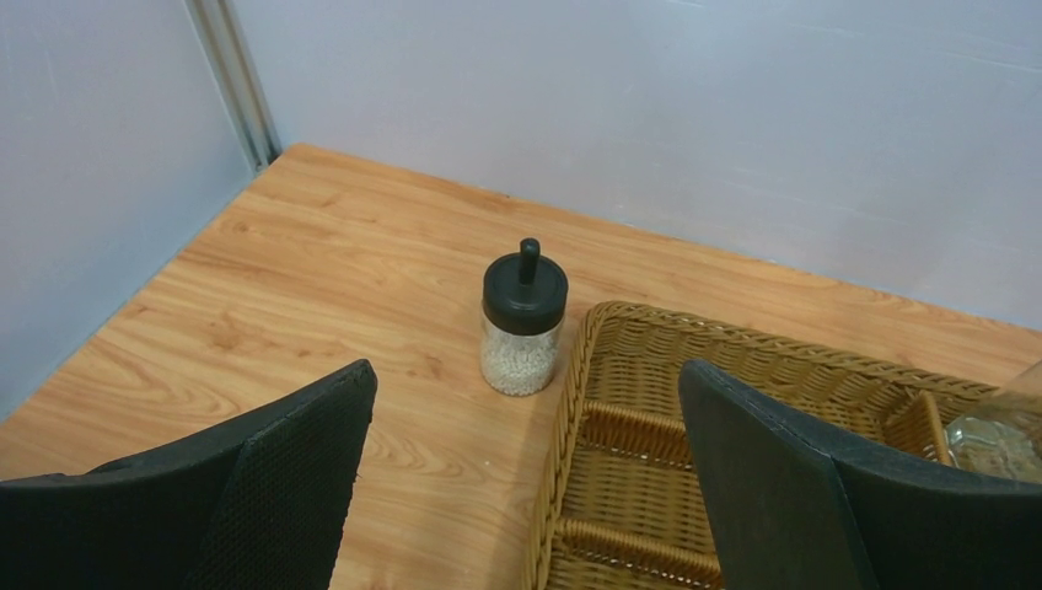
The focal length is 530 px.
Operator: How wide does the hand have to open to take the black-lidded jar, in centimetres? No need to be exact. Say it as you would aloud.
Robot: six centimetres
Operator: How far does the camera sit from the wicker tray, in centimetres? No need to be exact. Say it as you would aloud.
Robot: thirty-nine centimetres
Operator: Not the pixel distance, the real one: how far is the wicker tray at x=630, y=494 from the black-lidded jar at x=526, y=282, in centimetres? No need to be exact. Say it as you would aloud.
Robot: eighteen centimetres
